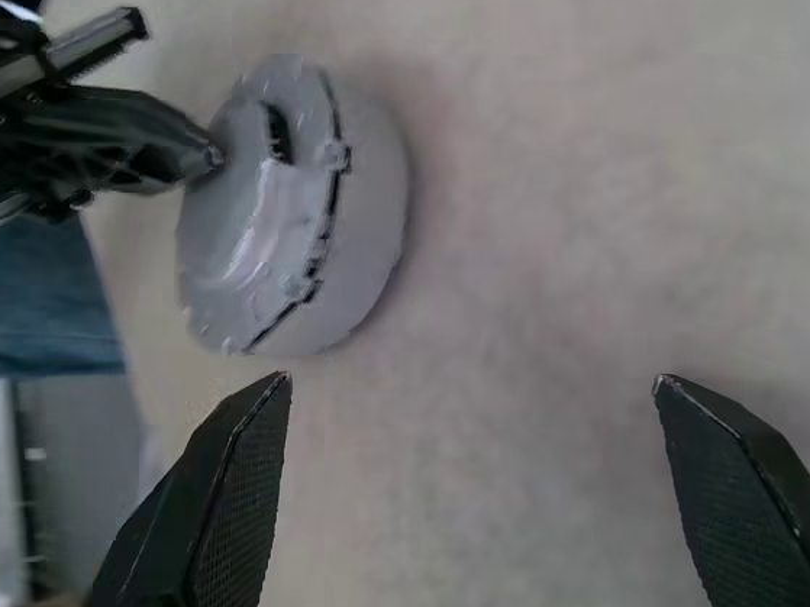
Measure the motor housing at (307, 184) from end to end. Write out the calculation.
Physical span ≈ 7.6 cm
Opposite edges: (242, 354), (346, 84)
Span in pixels = √((346 − 242)² + (354 − 84)²) = 289 px
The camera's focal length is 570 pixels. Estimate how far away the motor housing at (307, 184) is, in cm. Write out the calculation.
Depth = focal length × physical span / span in pixels = 570 × 7.6 / 289 = 15.0 cm
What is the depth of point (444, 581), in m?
0.136
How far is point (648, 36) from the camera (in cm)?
11.6
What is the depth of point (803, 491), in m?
0.068
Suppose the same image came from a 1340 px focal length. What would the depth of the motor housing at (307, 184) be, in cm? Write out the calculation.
Depth = focal length × physical span / span in pixels = 1340 × 7.6 / 289 = 35.2 cm
